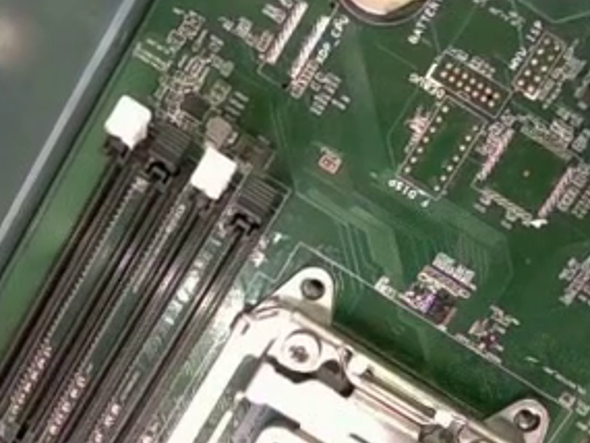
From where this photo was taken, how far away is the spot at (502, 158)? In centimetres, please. Approximately 17.5 centimetres.
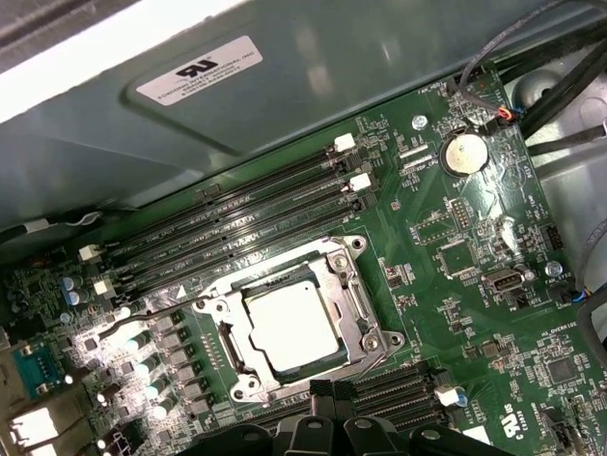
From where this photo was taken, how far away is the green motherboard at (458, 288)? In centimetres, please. Approximately 19.9 centimetres.
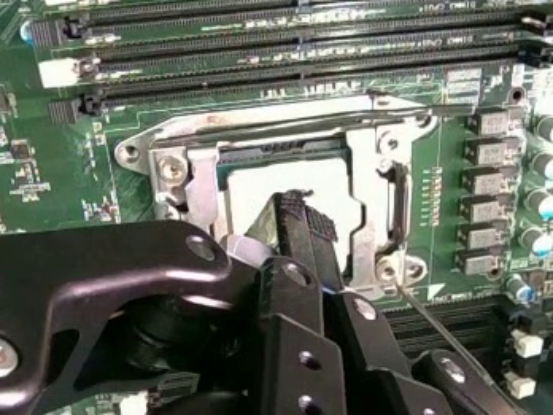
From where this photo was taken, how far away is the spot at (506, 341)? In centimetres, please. Approximately 23.9 centimetres.
